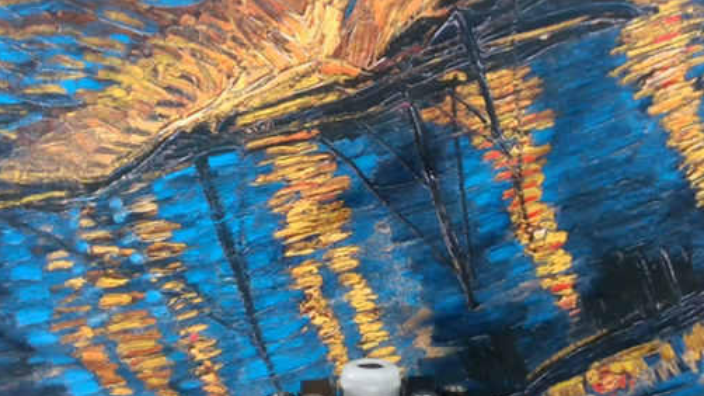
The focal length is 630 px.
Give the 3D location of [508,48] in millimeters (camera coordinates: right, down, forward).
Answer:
(118, -112, 480)

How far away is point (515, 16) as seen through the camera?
0.478 meters

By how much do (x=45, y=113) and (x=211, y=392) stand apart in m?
0.253

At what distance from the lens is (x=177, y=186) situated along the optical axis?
0.499m

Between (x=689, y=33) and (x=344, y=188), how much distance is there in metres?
0.281

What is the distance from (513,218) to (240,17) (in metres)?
0.257

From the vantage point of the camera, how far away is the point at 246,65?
0.492 metres

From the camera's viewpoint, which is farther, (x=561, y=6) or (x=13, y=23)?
(x=13, y=23)

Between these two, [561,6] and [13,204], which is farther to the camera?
[13,204]

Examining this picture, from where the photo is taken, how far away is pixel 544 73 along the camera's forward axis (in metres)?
0.474

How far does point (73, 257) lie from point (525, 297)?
1.162 ft

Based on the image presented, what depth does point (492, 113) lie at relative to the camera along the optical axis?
0.481m

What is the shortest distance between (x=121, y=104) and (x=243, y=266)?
0.156 metres

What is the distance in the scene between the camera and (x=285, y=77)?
1.605 feet

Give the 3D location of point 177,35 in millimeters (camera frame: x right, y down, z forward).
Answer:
(-133, -124, 498)

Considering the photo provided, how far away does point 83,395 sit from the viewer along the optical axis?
1.651 ft

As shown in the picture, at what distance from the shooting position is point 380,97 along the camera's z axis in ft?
1.595

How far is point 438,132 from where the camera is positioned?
48.3 centimetres

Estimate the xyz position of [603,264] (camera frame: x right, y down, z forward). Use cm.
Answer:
(19.2, 5.1, 47.7)

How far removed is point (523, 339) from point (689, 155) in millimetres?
185
